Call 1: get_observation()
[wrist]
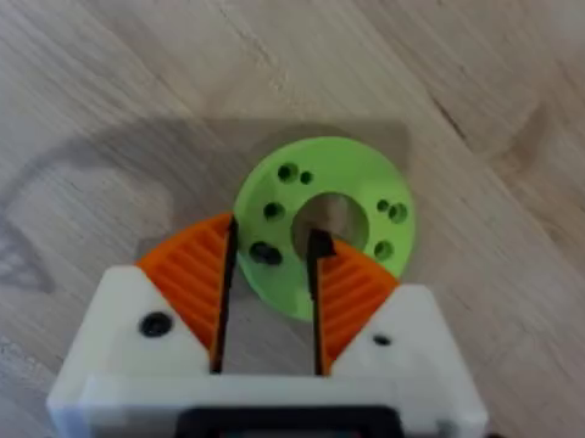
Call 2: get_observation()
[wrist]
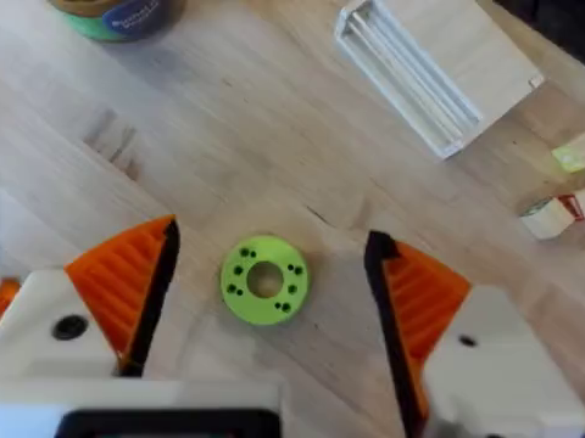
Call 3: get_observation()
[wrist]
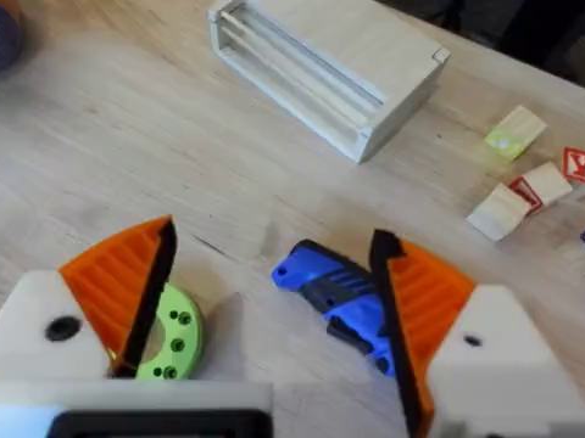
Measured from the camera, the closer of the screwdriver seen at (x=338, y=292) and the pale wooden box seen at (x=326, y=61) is the screwdriver.
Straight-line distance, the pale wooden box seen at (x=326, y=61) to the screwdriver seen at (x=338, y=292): 194 mm.
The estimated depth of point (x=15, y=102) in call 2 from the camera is 467 mm.
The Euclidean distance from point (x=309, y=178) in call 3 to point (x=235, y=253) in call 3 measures 93 mm.
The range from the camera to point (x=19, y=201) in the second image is 455 mm.
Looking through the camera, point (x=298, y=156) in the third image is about 396 mm away.
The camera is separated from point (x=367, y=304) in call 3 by 312 mm.
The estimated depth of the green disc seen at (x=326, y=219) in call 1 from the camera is 221 mm.
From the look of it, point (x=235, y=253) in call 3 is 359 mm from the camera.
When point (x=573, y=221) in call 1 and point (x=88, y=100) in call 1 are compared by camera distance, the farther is point (x=573, y=221) in call 1.
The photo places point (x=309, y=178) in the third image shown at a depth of 389 mm.
